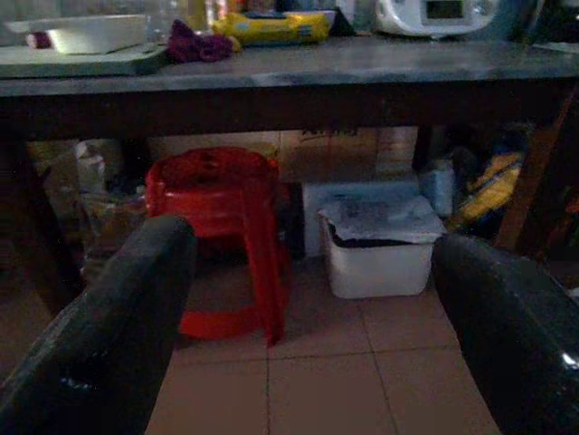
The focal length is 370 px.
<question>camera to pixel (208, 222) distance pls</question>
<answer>0.798 m.</answer>
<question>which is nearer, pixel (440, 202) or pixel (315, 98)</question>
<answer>Pixel (315, 98).</answer>
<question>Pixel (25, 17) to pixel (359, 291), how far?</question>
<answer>1.220 m.</answer>
